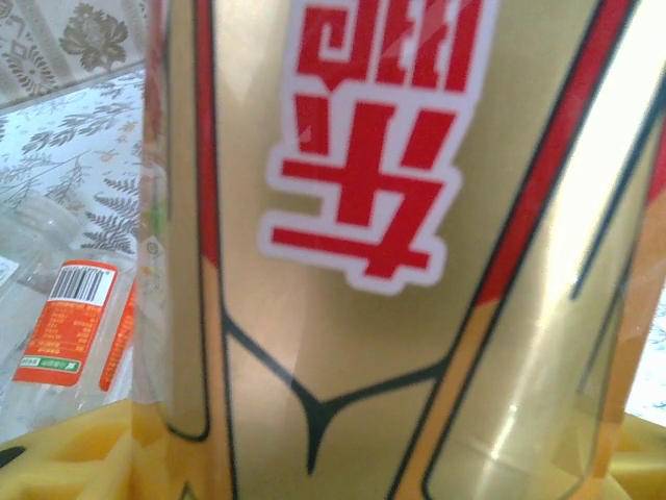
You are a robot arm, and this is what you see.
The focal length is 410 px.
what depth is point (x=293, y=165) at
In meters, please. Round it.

0.05

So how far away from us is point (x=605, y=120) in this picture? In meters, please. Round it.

0.05

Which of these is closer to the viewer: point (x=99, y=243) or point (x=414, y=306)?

point (x=414, y=306)

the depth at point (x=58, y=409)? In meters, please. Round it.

0.22

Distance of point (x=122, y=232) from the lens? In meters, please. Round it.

0.34

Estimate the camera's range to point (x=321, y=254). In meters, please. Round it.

0.05

